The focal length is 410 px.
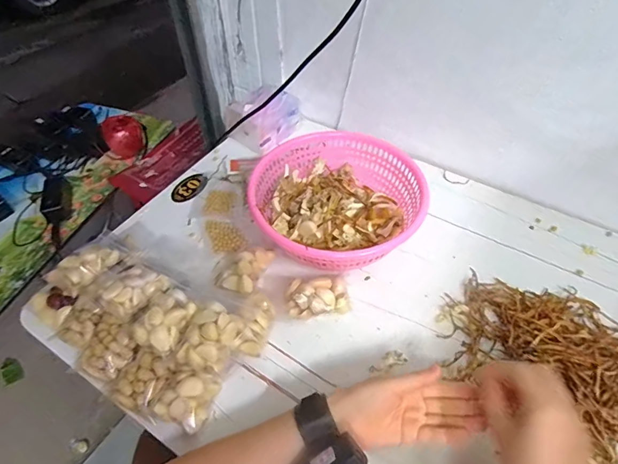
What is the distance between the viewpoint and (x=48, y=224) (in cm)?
101.8

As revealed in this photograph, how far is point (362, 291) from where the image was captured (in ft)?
1.881

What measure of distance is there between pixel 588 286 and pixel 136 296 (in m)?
0.608

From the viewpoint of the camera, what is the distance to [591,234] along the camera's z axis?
0.630 m

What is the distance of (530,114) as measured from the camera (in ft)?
1.947

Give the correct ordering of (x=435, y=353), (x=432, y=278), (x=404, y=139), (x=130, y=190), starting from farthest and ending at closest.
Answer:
(x=130, y=190)
(x=404, y=139)
(x=432, y=278)
(x=435, y=353)

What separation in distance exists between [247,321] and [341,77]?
468 mm

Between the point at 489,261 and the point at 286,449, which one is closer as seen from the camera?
the point at 286,449

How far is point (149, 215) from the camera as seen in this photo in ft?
2.225

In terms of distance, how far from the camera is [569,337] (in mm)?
499

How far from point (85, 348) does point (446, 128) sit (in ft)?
2.072

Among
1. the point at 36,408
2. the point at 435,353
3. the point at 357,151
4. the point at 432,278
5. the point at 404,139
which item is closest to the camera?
the point at 435,353

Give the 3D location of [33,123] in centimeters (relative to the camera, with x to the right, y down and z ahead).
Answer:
(-82.8, -32.6, 123.0)

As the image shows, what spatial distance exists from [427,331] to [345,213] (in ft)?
0.662

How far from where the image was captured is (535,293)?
1.825 ft

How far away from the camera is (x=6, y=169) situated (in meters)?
1.151

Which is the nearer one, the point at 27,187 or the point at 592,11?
the point at 592,11

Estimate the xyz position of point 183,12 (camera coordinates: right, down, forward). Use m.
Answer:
(-0.231, -0.405, 0.754)

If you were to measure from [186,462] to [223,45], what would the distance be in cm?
73.0

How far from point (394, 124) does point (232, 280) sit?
1.368 feet

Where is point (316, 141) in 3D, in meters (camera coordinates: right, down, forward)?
(0.012, -0.147, 0.662)

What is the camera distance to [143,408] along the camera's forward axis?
1.527ft

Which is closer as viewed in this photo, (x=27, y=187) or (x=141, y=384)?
(x=141, y=384)
